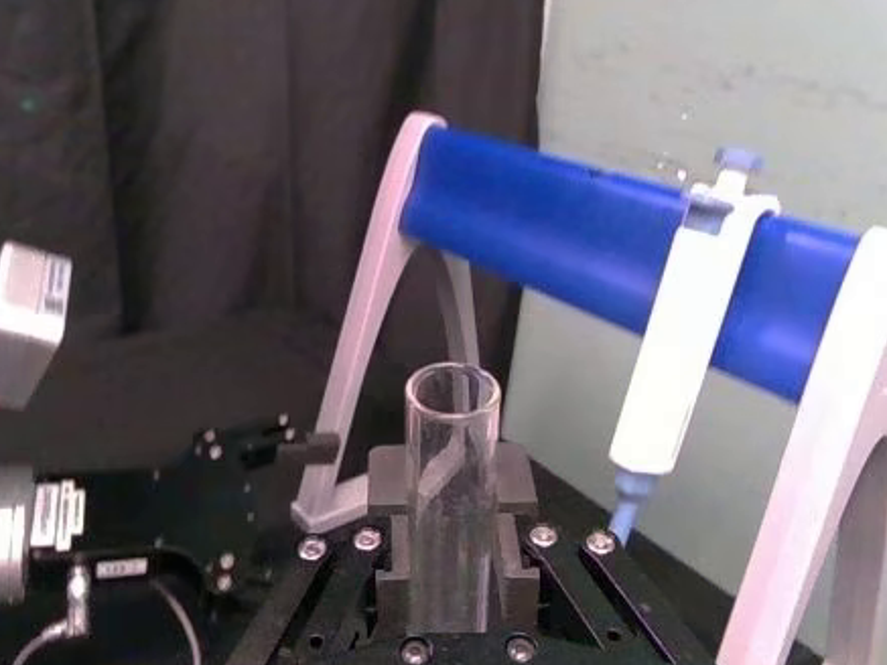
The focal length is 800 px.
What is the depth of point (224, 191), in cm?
83.2
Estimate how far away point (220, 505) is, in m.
0.38
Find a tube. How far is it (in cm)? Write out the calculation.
Pixel: (453, 400)
Opposite edges: (408, 497), (496, 497)
Size in the image = 496 − 408 = 88 px
Physical size ≈ 1.5 cm
Depth = focal length × physical size ÷ size in the image = 800 × 1.5 ÷ 88 = 13.6 cm
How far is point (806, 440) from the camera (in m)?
0.30
